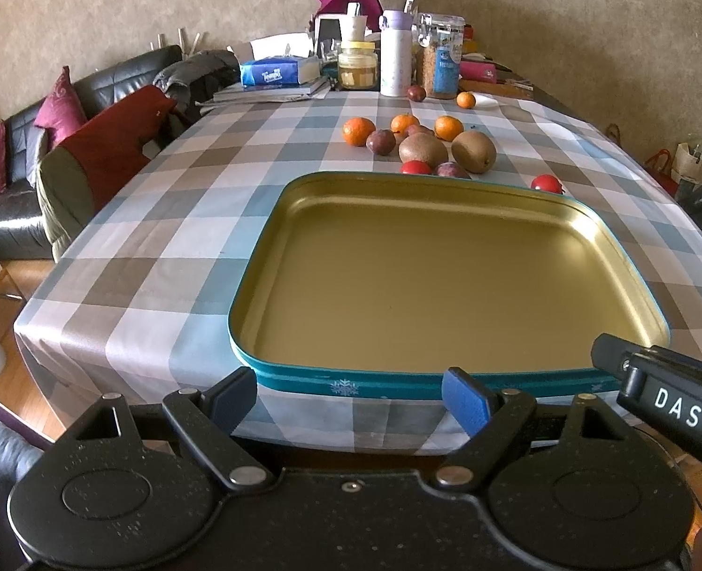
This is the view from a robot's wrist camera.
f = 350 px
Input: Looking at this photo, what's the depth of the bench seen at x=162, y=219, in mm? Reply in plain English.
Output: Estimated at 337 mm.
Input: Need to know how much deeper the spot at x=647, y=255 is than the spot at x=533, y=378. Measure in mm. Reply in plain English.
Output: Depth difference is 119 mm.
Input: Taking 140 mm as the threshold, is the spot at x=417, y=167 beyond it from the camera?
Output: Yes.
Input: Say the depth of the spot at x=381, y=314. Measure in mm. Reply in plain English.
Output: Its depth is about 237 mm.
